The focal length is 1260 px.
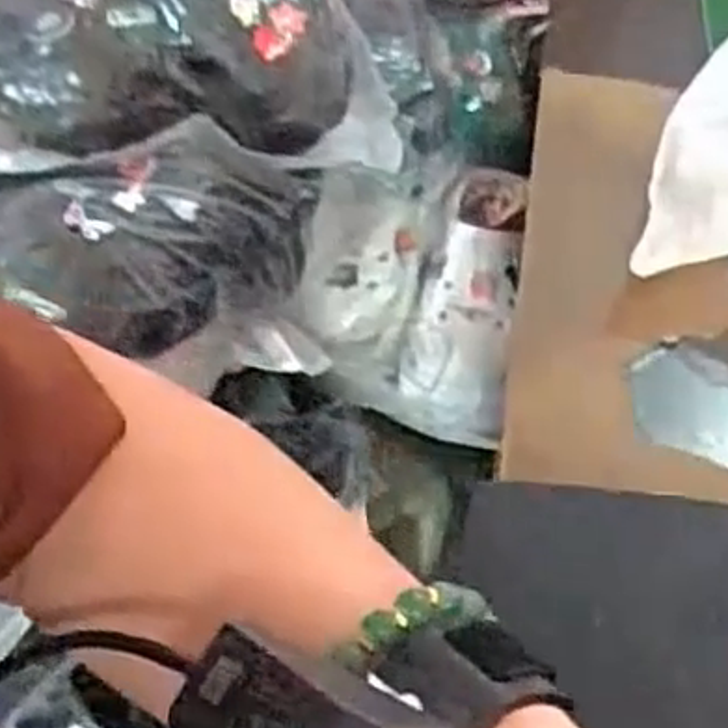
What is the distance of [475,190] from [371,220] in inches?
4.31

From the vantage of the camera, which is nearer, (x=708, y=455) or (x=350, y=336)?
(x=708, y=455)

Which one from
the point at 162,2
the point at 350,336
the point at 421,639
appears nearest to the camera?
the point at 421,639

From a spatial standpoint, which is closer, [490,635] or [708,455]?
[490,635]

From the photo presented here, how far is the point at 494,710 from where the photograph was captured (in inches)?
11.81

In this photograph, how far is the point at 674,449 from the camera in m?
0.705

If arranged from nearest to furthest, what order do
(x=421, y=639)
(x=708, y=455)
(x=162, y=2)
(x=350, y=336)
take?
(x=421, y=639)
(x=708, y=455)
(x=162, y=2)
(x=350, y=336)

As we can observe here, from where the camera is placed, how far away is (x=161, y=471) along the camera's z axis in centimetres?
38.4

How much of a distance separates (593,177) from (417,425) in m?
0.229

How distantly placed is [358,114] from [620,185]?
182 millimetres

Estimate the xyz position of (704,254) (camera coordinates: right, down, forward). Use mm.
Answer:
(206, -66, 759)

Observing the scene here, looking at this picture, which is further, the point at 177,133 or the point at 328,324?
the point at 328,324

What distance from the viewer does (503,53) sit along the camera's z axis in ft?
3.686

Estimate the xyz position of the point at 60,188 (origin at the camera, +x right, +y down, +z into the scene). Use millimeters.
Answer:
(-178, -102, 744)

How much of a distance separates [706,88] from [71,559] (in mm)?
636

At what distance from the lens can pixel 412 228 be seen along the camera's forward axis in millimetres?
1026

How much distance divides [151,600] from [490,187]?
2.313ft

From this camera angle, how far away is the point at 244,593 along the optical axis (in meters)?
0.346

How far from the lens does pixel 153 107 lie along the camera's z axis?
78.4 cm

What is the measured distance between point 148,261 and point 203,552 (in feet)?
1.352

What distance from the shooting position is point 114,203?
753 millimetres

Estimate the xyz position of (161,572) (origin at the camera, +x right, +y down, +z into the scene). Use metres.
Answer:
(-0.058, 0.060, 0.362)

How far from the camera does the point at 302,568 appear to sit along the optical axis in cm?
34.7
